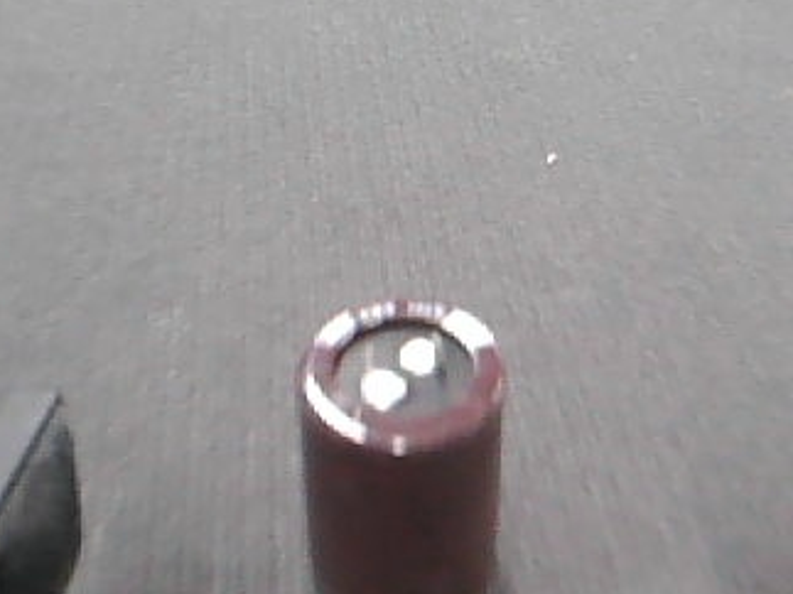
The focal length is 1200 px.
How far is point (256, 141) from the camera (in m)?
0.284
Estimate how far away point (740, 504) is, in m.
0.205
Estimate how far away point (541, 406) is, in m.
0.220
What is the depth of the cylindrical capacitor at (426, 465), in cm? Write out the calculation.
Actual span ≈ 2.7 cm
Endpoints: (305, 465), (499, 465)
Span in pixels = 499 - 305 = 194 px
Distance = focal length · actual span / span in pixels = 1200 · 2.7 / 194 = 16.7 cm
